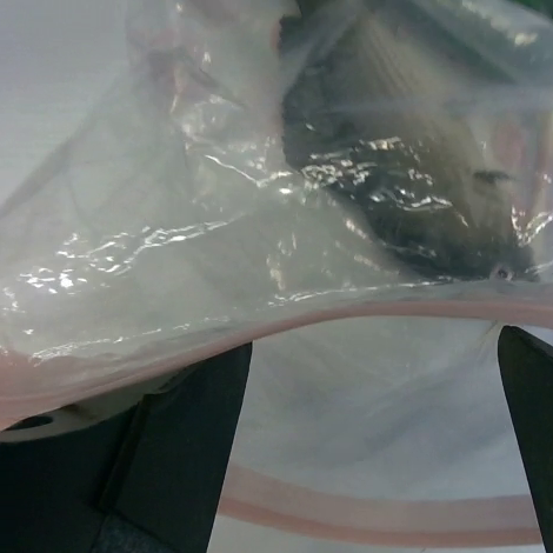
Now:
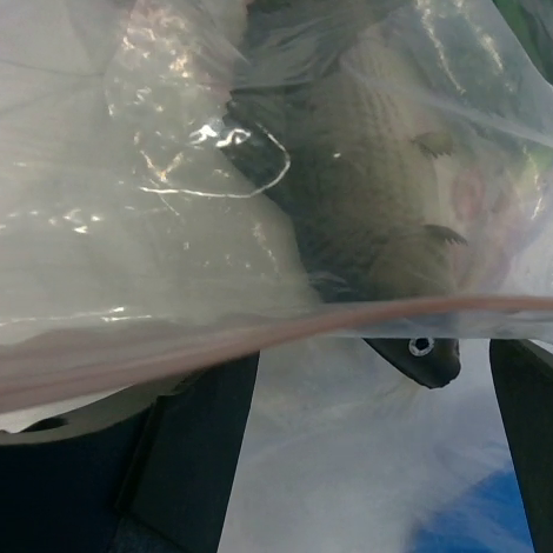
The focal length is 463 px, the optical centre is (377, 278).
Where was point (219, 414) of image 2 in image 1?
on the gripper
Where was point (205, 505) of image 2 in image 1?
on the gripper
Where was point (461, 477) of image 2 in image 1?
out of view
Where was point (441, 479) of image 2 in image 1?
out of view
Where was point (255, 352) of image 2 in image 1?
on the gripper
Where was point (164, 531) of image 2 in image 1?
on the gripper
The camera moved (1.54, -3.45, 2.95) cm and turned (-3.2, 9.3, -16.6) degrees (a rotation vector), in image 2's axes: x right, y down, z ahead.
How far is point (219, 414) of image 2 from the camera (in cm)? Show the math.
Match in image 1: it moves with the camera, so can't triangulate
Depth ≈ 11.2 cm
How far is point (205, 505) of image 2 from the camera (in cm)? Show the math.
Match in image 1: it moves with the camera, so can't triangulate
Depth ≈ 10.3 cm
